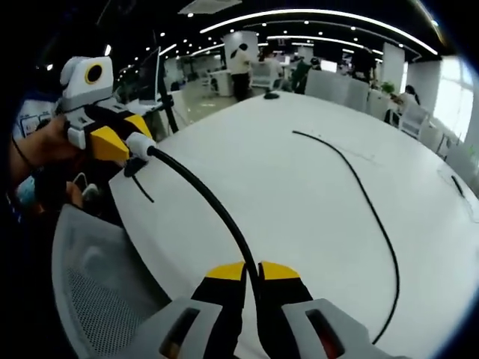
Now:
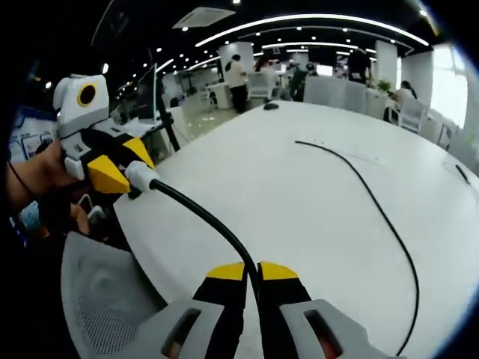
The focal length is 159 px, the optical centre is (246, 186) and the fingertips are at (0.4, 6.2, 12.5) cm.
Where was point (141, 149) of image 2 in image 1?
[141, 124]
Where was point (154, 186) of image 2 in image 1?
[153, 153]
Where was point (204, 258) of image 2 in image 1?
[197, 238]
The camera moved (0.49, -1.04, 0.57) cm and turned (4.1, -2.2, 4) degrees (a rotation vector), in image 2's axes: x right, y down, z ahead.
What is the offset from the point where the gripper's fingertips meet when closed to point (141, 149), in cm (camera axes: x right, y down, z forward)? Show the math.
Match in image 1: (141, 124)
Lens distortion: too large to triangulate
Depth by eye ≈ 13.1 cm
Right of the camera ≈ -10.7 cm
Down from the camera ≈ -3.7 cm
From the fingertips = (right, down, depth) − fingertips = (-10.7, -3.7, 13.1) − (0.4, 6.2, 12.5) = (-11.1, -9.9, 0.6) cm
If I closed now, would that point be between the fingertips? no
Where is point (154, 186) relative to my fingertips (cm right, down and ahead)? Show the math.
Match in image 1: (153, 153)
Lens distortion: noticeable, but triangulation still works here
Corrected for the turn = (153, 153) rotated by (-4.1, 2.2, -4) degrees = (160, 171)
Disparity in y = 171 − 186 = -15 px
Pixels from centre = 171 − 186 = -15 px
Depth = (focal length × move down − pixels from centre × move ahead) ÷ disparity = (159 × (-1.04) − (-15) × 0.57) ÷ (-15) = (-165.36 − (-8.55)) ÷ (-15) = -156.81 ÷ (-15) = 10.5 cm
Right of the camera ≈ -7.0 cm
Down from the camera ≈ 0.1 cm
From the fingertips = (right, down, depth) − fingertips = (-7.0, 0.1, 10.5) − (0.4, 6.2, 12.5) = (-7.4, -6.1, -2.0) cm
If I closed now, would that point be between the fingertips? no
